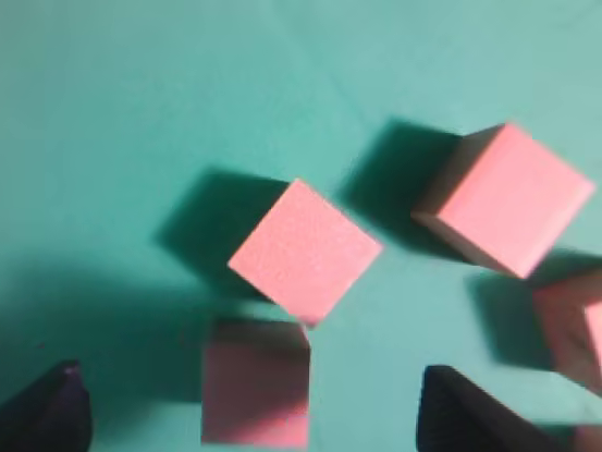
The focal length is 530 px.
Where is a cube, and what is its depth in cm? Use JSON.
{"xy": [504, 198], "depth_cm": 14.6}
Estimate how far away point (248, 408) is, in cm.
15.2
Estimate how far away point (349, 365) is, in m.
0.181
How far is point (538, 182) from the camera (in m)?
0.145
